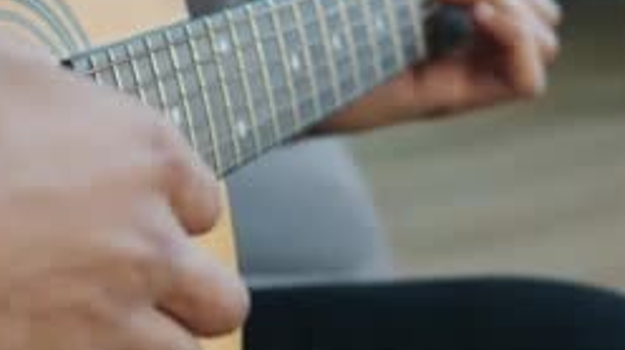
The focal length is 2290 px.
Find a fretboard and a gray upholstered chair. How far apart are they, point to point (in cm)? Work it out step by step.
Fretboard: pixel (275, 59), depth ≈ 200.4 cm
Gray upholstered chair: pixel (293, 180), depth ≈ 251.3 cm
Offset across the image ≈ 16.3 cm
Depth offset = 251.3 − 200.4 = 50.9 cm
Straight-line distance = √(offset across the image² + depth offset²) = √(16.3² + 50.9²) = 53.4 cm
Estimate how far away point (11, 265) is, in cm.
167.5
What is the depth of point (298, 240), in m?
2.453
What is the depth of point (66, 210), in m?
1.691
